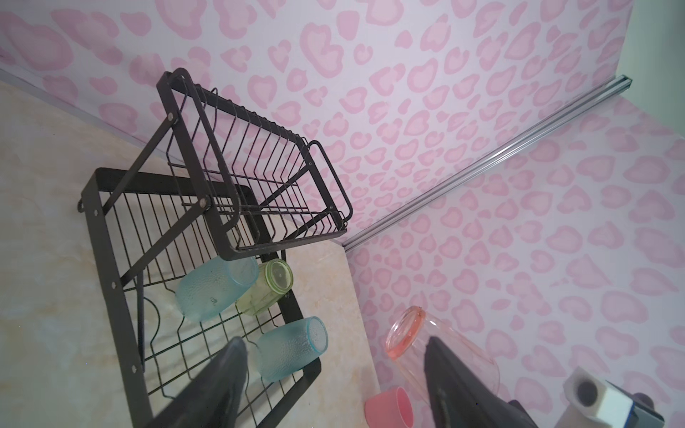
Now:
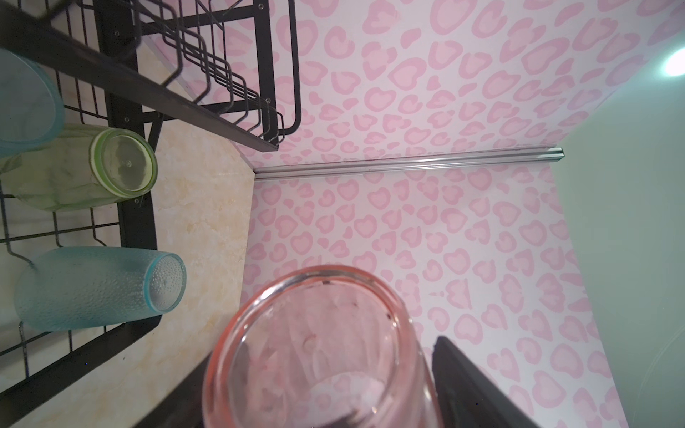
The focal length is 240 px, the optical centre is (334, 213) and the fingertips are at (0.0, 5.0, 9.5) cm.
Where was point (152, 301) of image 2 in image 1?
[314, 346]
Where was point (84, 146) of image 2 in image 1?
[262, 276]
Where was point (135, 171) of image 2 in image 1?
[283, 278]
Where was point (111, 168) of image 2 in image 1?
[274, 281]
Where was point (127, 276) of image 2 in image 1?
[298, 335]
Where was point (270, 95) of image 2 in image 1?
[331, 203]
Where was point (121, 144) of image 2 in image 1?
[274, 267]
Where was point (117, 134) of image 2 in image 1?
[271, 263]
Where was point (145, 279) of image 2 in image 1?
[307, 333]
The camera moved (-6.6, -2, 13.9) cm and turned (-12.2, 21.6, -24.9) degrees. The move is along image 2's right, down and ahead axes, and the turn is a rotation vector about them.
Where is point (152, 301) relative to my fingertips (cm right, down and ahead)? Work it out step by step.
Match in image 1: (314, 346)
Lens distortion: small, but non-square pixels can throw off triangulation
Depth by eye: about 23.1 cm
Right of the camera: about -17.5 cm
Down from the camera: about 8.0 cm
Offset = (right, down, depth) - fingertips = (-17.5, 8.0, 23.1) - (0.0, 5.0, 9.5) = (-17.5, 3.0, 13.6) cm
Between the fingers? no
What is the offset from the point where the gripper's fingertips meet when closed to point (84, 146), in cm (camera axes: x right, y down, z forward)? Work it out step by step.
Match in image 1: (262, 276)
Lens distortion: small, but non-square pixels can throw off triangulation
Depth by eye: about 20.6 cm
Right of the camera: about -21.6 cm
Down from the camera: about -5.4 cm
Offset = (right, down, depth) - fingertips = (-21.6, -5.4, 20.6) - (0.0, 5.0, 9.5) = (-21.6, -10.4, 11.1) cm
Between the fingers? no
